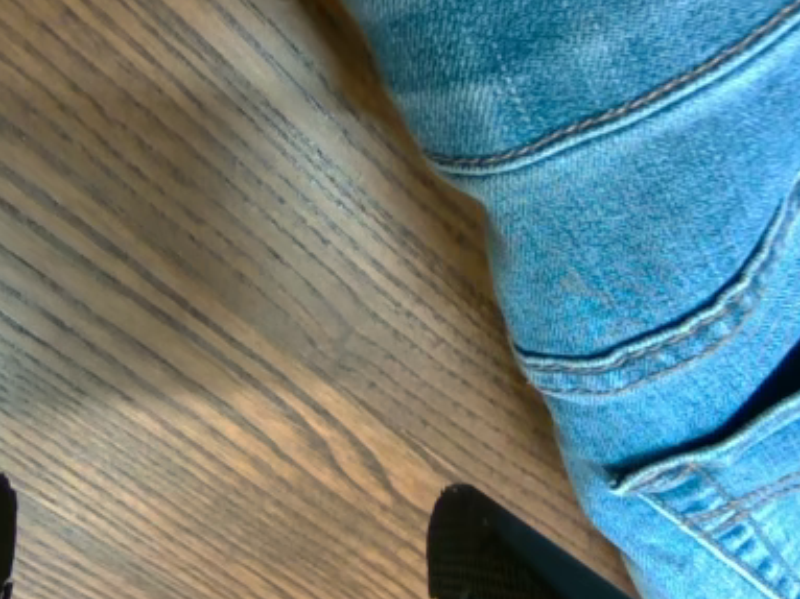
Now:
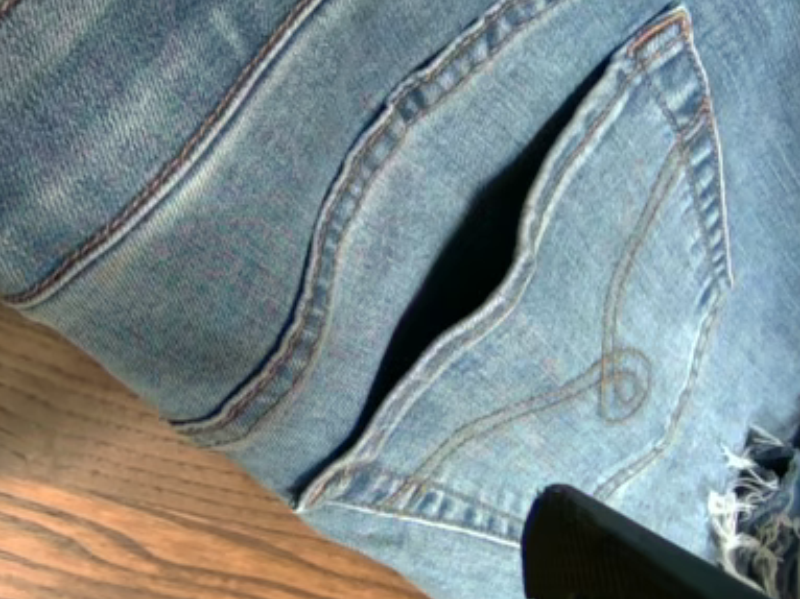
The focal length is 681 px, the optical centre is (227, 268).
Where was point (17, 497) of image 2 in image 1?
[292, 382]
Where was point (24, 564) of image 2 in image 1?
[272, 450]
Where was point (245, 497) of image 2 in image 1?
[502, 461]
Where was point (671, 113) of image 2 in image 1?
out of view
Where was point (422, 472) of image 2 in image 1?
[747, 500]
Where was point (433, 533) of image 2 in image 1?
[718, 569]
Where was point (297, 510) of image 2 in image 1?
[607, 491]
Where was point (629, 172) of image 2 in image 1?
out of view
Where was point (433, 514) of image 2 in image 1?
[731, 549]
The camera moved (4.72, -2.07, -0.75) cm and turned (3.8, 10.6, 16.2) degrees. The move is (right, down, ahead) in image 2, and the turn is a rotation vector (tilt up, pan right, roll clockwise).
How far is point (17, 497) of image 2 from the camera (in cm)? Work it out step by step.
Match in image 1: (292, 382)
Lens distortion: small
Corrected for the turn = (292, 382) rotated by (-3.8, -10.6, -16.2) degrees = (203, 423)
Disparity in x = 203 - 17 = 186 px
Pixels from centre = 203 - 227 = -24 px
Depth = (focal length * move right - pixels from centre * move ahead) / disparity = (681 * 4.72 - (-24) * (-0.75)) / 186 = (3214.32 - 18) / 186 = 3196.32 / 186 = 17.2 cm
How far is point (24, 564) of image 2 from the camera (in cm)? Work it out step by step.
Match in image 1: (272, 450)
Lens distortion: small
Corrected for the turn = (272, 450) rotated by (-3.8, -10.6, -16.2) degrees = (203, 496)
Disparity in x = 203 - 24 = 179 px
Pixels from centre = 203 - 227 = -24 px
Depth = (focal length * move right - pixels from centre * move ahead) / disparity = (681 * 4.72 - (-24) * (-0.75)) / 179 = (3214.32 - 18) / 179 = 3196.32 / 179 = 17.9 cm
